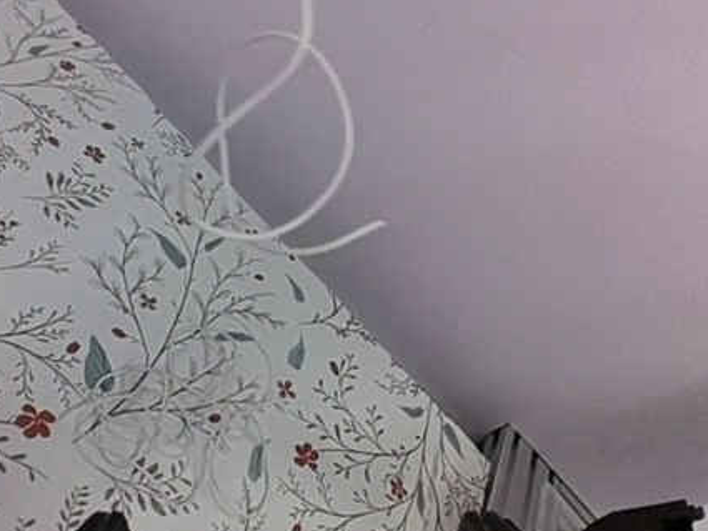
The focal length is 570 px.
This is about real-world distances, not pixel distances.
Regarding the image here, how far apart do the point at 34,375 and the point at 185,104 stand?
0.34m

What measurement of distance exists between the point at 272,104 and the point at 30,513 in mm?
383

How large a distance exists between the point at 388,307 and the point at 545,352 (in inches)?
5.76

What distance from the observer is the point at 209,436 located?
29.0cm

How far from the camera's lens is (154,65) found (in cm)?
50.5

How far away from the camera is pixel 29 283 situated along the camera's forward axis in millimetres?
267

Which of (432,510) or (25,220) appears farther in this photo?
(432,510)

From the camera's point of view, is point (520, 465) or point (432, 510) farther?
point (520, 465)

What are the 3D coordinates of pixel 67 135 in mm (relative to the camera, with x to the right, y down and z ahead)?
(-199, -91, 354)

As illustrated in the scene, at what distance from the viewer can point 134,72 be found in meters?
0.52

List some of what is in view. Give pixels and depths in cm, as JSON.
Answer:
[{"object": "table", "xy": [165, 405], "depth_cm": 28.4}]

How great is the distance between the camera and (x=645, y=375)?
1.485 feet

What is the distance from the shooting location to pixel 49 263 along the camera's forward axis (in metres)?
0.28

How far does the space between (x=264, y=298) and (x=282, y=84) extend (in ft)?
0.65

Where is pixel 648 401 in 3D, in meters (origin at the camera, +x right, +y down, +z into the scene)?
(0.268, 0.122, 0.459)

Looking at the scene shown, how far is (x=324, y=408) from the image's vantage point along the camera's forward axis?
36.6 centimetres

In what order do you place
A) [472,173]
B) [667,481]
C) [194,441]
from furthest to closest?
[667,481] > [472,173] > [194,441]

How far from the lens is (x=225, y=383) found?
322mm
